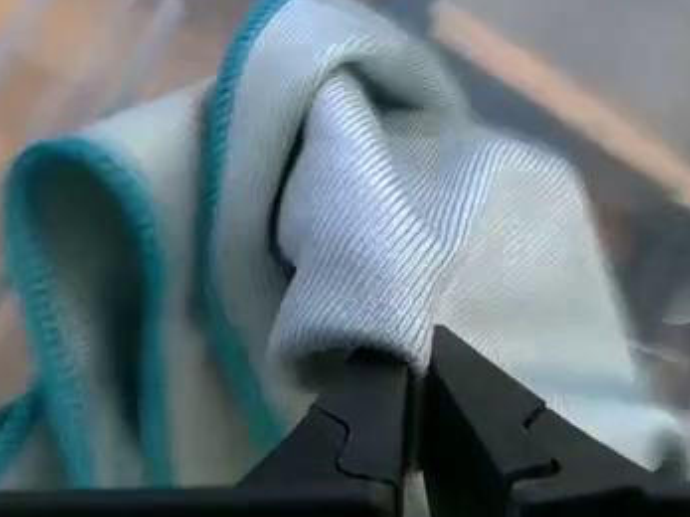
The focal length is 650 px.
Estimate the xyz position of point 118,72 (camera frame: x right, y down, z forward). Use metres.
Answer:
(-0.086, -0.071, 0.246)

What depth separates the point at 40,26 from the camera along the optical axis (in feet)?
0.788

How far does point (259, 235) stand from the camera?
11.9 cm

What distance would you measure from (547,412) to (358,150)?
0.186 feet

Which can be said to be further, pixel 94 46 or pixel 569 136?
pixel 569 136

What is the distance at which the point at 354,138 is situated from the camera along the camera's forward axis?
4.48 inches

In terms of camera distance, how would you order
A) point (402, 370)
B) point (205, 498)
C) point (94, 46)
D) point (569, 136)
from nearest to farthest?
point (205, 498) < point (402, 370) < point (94, 46) < point (569, 136)

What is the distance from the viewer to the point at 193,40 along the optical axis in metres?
0.250

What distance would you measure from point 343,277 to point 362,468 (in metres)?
0.042

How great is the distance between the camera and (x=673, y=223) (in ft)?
0.915

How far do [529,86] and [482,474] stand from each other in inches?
8.90

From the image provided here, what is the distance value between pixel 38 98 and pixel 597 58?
22.7 cm

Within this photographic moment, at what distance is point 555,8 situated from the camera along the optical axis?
27.0 cm

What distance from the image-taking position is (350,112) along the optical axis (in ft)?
0.383

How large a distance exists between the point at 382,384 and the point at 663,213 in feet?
0.788

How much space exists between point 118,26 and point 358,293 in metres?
0.195

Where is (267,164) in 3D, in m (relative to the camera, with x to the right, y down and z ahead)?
(-0.014, -0.017, 0.119)

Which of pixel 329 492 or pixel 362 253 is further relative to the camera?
pixel 362 253

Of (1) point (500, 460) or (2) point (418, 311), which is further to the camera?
(2) point (418, 311)

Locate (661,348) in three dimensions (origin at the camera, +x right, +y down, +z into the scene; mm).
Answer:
(138, 39, 279)

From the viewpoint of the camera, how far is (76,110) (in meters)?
0.244

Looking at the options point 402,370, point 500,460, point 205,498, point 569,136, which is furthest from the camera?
point 569,136

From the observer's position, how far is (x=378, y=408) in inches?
2.95
